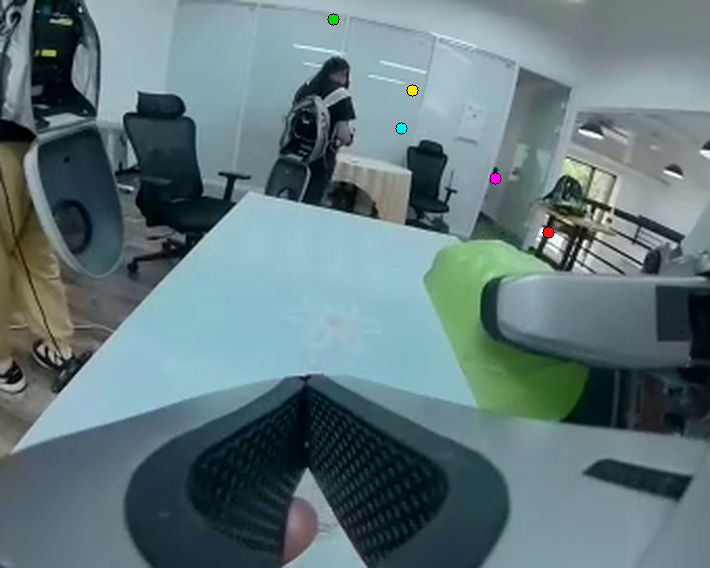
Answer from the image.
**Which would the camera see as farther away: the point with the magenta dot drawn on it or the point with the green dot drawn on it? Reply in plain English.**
The point with the magenta dot drawn on it, I'd say.

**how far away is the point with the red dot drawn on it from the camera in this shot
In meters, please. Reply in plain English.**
Looks like 3.34m.

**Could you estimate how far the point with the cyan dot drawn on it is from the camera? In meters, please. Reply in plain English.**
Roughly 3.34m.

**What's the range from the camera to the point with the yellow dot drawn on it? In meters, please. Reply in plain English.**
Its depth is about 3.16m.

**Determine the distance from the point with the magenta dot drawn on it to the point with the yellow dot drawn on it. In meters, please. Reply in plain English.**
About 2.20m apart.

